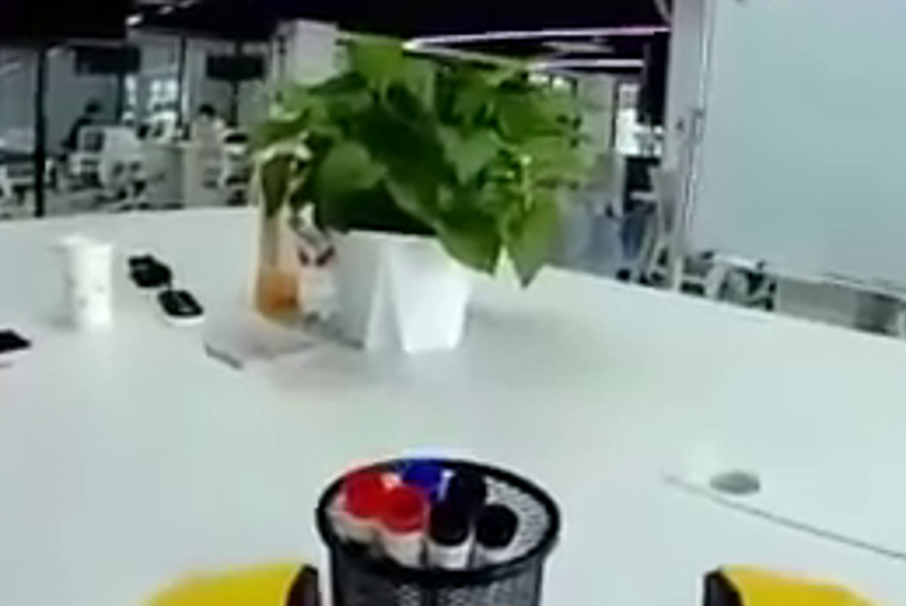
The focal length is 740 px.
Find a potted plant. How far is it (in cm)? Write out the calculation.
Pixel: (435, 166)
Opposite edges: (338, 73), (498, 268)
Size in pixels = √((498 − 338)² + (268 − 73)²) = 252 px
Real size ≈ 25.9 cm
Depth = focal length × real size / size in pixels = 740 × 25.9 / 252 = 76.1 cm
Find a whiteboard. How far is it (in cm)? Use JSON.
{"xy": [886, 103], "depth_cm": 114.0}
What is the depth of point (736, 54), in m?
1.34
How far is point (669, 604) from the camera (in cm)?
35.4
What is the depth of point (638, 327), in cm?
97.6
